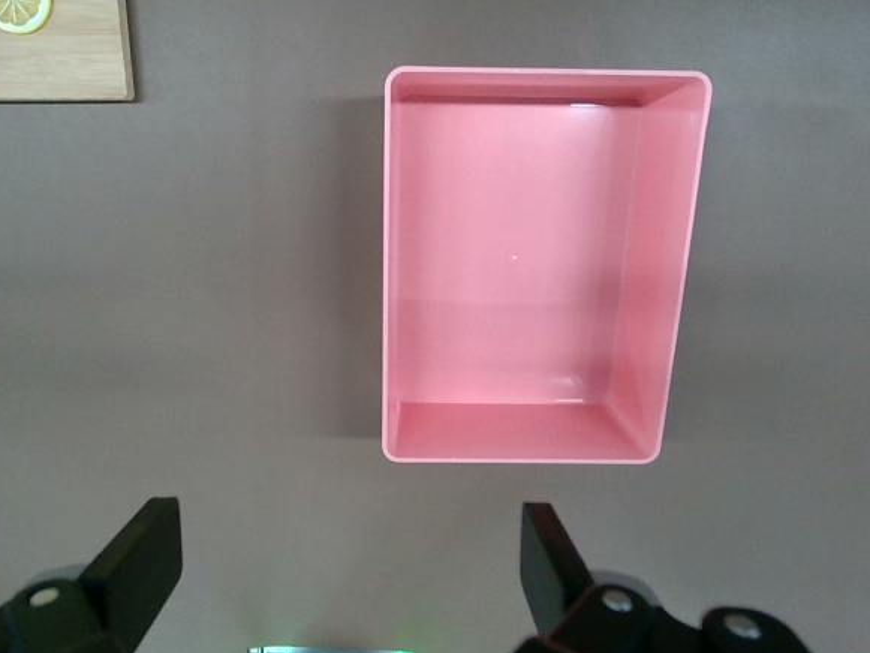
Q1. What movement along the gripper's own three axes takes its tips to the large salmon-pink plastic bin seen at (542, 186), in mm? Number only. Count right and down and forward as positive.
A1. 152, -123, 391

